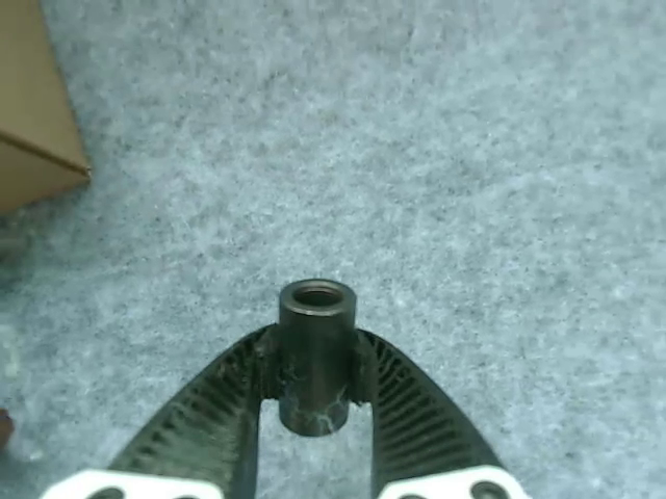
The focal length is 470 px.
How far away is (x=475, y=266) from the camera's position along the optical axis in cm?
16.1

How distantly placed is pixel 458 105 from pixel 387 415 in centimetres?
11.6

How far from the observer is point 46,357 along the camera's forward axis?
0.566 ft

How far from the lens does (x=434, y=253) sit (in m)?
0.163

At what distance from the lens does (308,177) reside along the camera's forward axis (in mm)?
170

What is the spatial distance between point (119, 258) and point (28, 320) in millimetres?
41

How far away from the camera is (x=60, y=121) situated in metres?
0.170

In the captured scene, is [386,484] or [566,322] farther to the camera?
[566,322]

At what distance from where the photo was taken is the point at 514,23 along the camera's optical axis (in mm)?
168

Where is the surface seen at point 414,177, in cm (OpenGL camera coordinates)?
(2.5, 2.6, -16.6)

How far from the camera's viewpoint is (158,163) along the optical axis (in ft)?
0.577

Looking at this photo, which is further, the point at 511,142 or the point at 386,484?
the point at 511,142

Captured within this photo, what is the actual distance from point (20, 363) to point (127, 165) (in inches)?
3.27

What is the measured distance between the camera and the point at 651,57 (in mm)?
162

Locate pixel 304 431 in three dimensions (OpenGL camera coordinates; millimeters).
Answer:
(-10, -45, -116)

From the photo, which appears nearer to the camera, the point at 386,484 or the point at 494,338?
the point at 386,484

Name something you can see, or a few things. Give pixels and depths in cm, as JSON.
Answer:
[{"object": "cardboard box", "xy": [30, 113], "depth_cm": 15.2}, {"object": "short dark sleeve", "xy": [316, 316], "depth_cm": 10.6}]

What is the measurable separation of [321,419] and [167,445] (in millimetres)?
42
